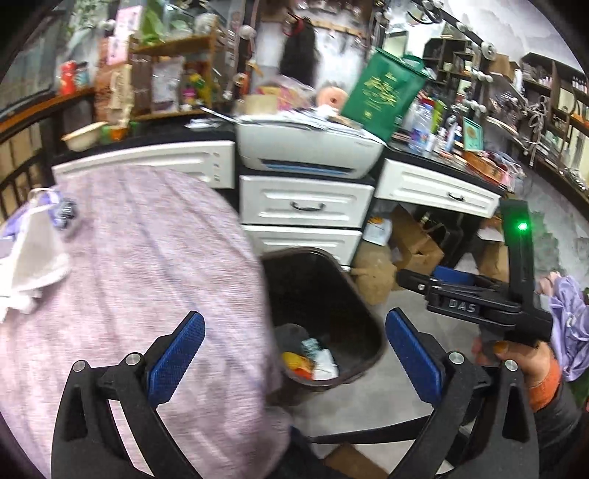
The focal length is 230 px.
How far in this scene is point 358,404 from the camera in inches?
27.76

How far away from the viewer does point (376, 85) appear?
583mm

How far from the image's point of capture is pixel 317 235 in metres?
0.81

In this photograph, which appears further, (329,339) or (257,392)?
(329,339)

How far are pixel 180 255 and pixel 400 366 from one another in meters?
1.01

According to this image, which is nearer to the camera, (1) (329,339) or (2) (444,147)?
(1) (329,339)

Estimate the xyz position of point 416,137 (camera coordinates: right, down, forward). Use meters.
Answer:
(0.455, -0.410, 0.687)

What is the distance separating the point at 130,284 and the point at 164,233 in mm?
88

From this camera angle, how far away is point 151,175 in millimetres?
382

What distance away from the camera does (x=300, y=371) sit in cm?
51.0

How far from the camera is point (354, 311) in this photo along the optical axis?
45.2 centimetres

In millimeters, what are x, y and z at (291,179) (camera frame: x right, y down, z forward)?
(-10, -208, 671)

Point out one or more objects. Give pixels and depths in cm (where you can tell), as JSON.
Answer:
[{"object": "purple cloth", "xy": [147, 265], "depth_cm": 21.1}, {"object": "purple garment", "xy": [567, 327]}, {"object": "dark brown trash bin", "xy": [363, 320], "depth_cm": 43.1}]

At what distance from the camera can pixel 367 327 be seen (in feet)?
1.37

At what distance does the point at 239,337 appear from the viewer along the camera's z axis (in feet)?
0.56

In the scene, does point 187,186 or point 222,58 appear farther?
point 222,58

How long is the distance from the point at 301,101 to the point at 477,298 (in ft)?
2.56

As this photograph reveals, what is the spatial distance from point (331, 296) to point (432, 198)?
61.1cm
